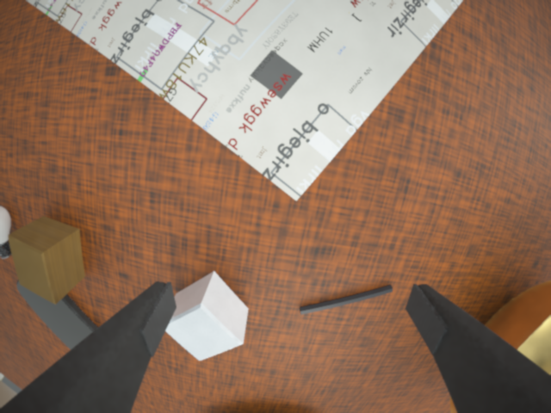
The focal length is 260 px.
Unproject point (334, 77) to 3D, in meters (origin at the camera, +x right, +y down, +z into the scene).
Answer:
(0.030, -0.065, 0.119)

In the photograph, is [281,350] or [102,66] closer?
[102,66]

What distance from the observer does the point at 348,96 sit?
121 millimetres

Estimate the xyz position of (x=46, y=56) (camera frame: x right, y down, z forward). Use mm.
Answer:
(-155, -102, 108)

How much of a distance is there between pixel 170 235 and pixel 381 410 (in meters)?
0.279

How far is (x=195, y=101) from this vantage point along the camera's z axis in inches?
4.83

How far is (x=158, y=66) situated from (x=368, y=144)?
119 mm

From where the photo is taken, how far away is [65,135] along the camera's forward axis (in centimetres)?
12.6

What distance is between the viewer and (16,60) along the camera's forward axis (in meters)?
0.106

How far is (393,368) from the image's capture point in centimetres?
18.3

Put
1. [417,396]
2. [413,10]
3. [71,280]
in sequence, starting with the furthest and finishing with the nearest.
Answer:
1. [417,396]
2. [71,280]
3. [413,10]

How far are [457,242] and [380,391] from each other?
164mm

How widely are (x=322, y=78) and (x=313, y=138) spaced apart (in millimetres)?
31

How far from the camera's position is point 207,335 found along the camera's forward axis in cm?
12.6

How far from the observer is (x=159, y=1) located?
10.4cm

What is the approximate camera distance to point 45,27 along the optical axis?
10.1cm

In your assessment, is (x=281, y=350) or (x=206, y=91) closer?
(x=206, y=91)
